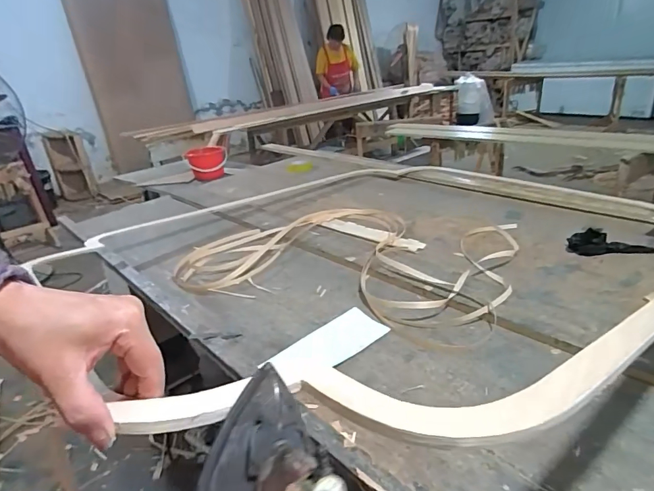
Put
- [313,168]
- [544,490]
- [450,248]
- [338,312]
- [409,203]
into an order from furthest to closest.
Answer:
[313,168] > [409,203] > [450,248] > [338,312] > [544,490]

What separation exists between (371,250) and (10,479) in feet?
5.602

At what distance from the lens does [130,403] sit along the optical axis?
314 mm

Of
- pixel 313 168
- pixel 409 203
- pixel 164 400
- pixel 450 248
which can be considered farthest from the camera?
pixel 313 168

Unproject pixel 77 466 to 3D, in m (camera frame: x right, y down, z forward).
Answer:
(-0.985, 0.872, 1.684)

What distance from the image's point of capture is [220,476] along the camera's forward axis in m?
0.279

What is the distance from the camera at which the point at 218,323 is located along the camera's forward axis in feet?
2.863

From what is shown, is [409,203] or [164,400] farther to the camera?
[409,203]

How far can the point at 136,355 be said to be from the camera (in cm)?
30.2

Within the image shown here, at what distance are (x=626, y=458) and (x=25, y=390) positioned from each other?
2.527 metres

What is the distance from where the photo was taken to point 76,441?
5.807ft

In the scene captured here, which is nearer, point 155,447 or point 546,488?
point 546,488

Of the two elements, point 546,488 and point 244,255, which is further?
point 244,255

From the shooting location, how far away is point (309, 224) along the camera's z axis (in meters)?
1.323

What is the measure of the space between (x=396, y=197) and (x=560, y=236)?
63.6cm

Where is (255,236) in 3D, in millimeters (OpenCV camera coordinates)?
(-215, -28, 1285)

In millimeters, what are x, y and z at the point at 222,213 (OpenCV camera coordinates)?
(-371, -115, 1510)

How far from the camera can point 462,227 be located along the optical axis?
3.953 feet

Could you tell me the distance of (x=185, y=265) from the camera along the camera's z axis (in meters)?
1.149

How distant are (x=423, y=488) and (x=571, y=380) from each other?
0.285 m

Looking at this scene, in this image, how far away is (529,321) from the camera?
75.0 centimetres

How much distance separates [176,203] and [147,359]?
162.1 centimetres

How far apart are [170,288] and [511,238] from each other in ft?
2.893
